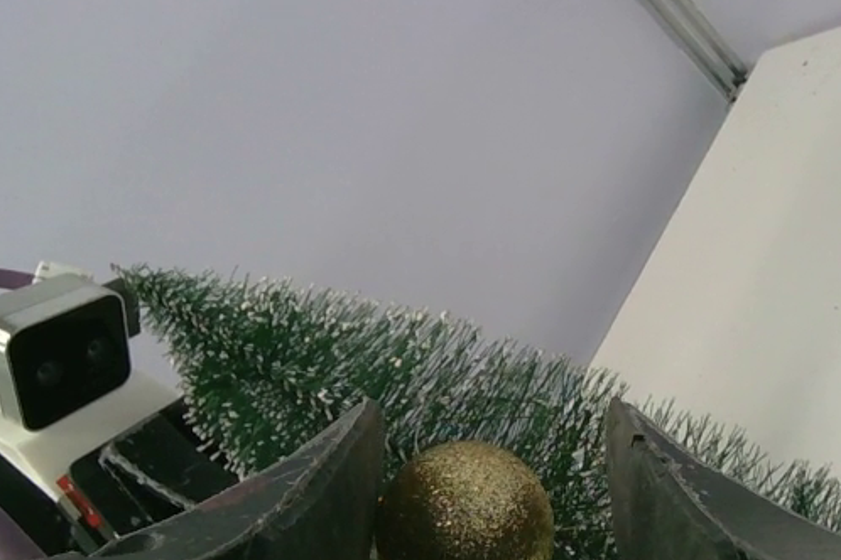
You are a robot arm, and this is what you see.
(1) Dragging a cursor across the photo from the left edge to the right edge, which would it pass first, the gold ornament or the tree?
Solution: The tree.
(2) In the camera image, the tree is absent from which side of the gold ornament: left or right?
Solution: Right.
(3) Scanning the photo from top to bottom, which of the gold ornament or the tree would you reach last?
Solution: The gold ornament.
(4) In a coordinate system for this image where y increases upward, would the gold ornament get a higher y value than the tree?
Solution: No.
